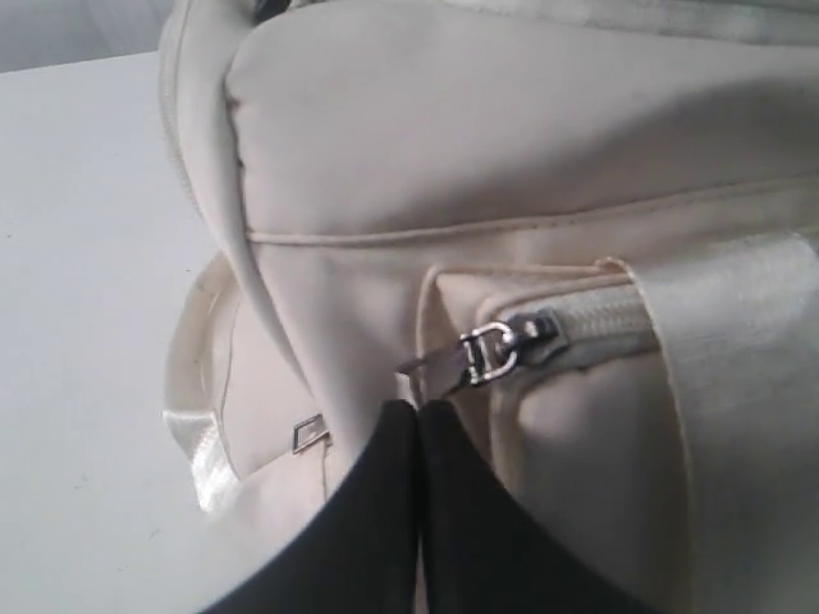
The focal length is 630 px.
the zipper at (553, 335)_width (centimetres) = 1.2
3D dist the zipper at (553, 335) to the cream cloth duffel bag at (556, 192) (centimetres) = 2.9
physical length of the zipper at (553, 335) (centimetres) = 5.0
